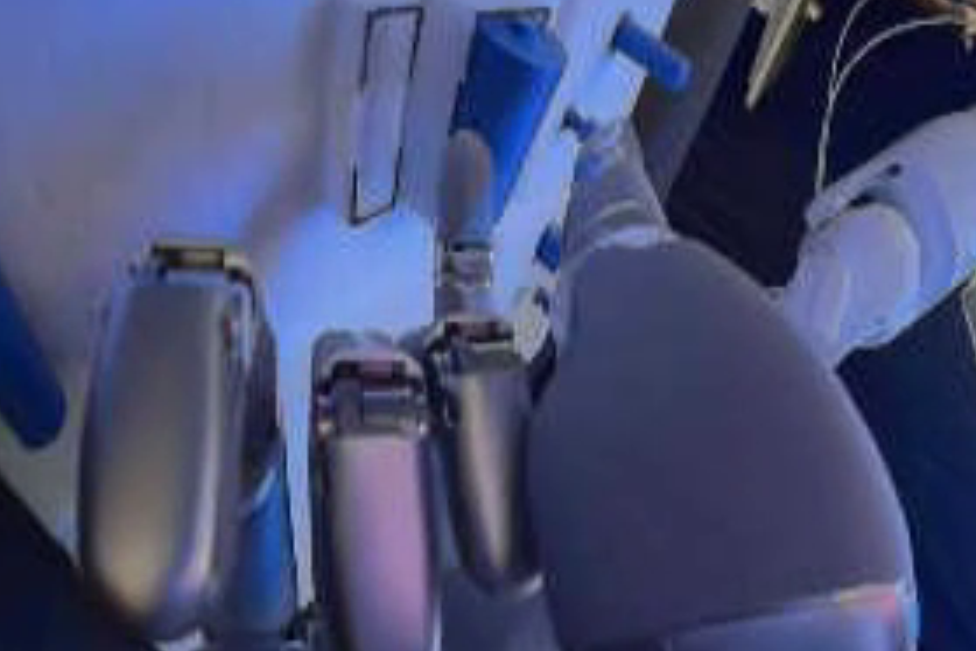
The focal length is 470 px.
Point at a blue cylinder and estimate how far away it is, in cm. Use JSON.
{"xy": [515, 68], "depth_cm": 13.1}
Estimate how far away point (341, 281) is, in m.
0.158
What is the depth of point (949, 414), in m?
1.558
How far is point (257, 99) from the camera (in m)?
0.097
